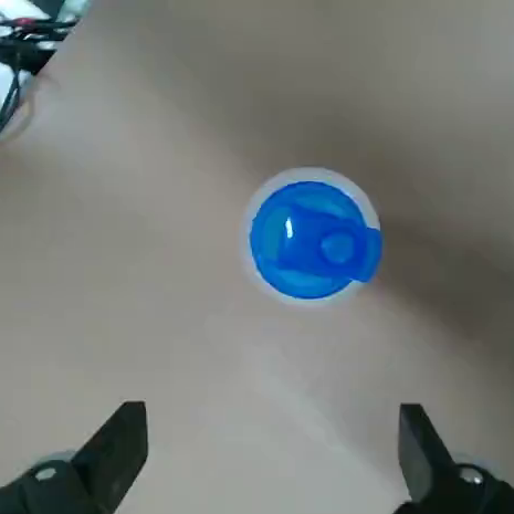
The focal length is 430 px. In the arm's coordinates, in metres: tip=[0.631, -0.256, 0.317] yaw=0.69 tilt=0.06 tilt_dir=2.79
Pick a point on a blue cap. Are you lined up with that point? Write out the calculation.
Blue cap: at (314, 243)
Where the gripper would land: (304, 295)
Error right in the image ~ 0.013 m
Error up in the image ~ 0.060 m
Image right, in the arm's axes = (cos(yaw), sin(yaw)) = (cos(0.69), sin(0.69)) = (0.771, 0.637)
Image up, in the arm's axes = (-sin(yaw), cos(yaw)) = (-0.637, 0.771)
Move = error right * image right + error up * image up = 0.013 * (0.771, 0.637) + 0.060 * (-0.637, 0.771) = (-0.028, 0.055) m
Target = tip + move = (0.631, -0.256) + (-0.028, 0.055) = (0.603, -0.201) m
Length of the move = sqrt((-0.028)**2 + 0.055**2) = 0.062 m
Lined up (within 0.02 m)? 0.062 >= 0.02, so no
